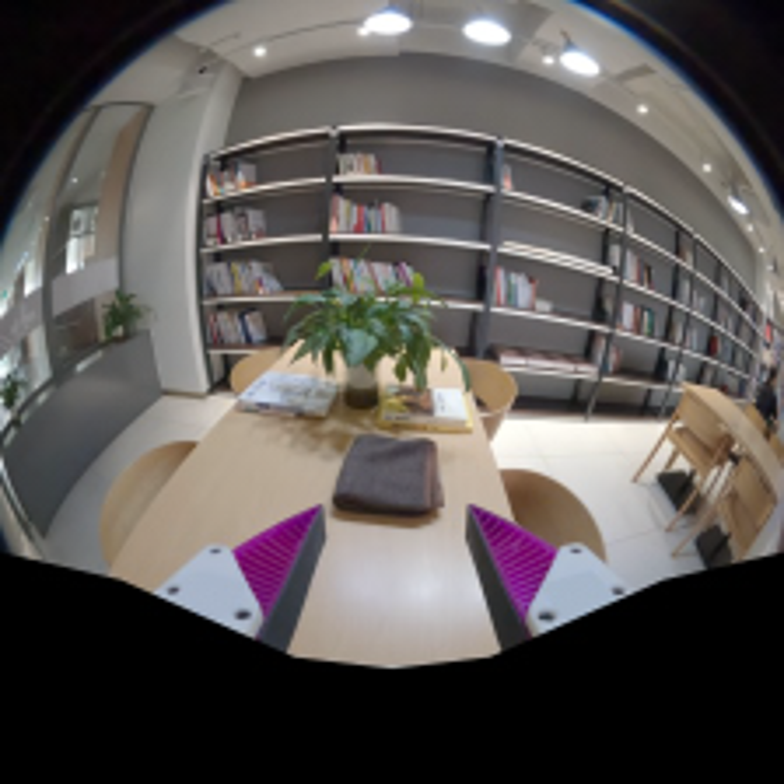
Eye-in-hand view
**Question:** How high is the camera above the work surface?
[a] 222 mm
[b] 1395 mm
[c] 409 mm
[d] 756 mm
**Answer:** c

